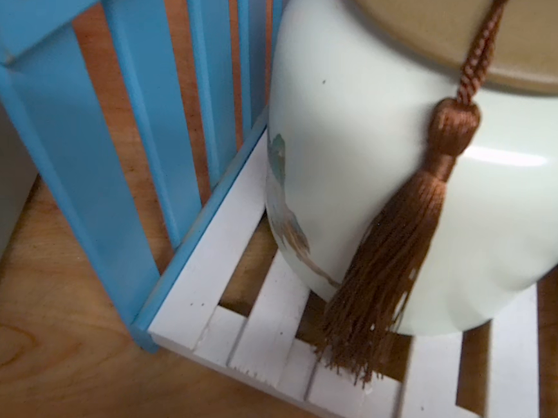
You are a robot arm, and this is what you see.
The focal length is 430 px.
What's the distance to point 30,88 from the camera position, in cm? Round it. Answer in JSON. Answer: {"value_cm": 9}
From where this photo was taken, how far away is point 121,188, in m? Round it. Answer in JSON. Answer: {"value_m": 0.13}
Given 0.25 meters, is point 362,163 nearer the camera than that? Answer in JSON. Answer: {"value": true}
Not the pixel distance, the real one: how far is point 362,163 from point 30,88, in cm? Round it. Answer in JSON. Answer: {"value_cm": 8}
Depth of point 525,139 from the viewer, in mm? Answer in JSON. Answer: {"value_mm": 104}
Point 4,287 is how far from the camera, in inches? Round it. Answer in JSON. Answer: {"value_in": 7}
